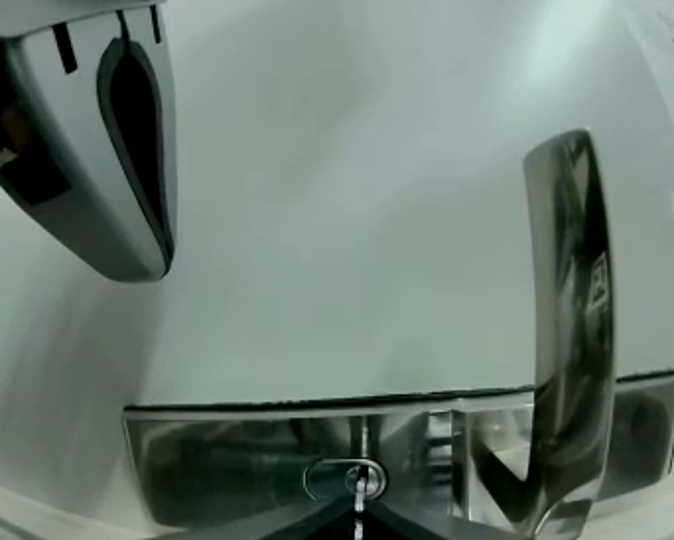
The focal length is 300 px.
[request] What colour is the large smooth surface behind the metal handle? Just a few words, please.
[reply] Pale greenish white
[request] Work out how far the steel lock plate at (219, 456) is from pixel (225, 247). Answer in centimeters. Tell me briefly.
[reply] roughly 10.6 cm
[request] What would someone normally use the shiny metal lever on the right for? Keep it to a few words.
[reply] Opening a door
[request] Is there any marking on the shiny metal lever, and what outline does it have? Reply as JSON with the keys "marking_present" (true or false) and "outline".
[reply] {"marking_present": true, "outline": "four-sided box"}
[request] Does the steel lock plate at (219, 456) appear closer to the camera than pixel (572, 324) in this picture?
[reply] no
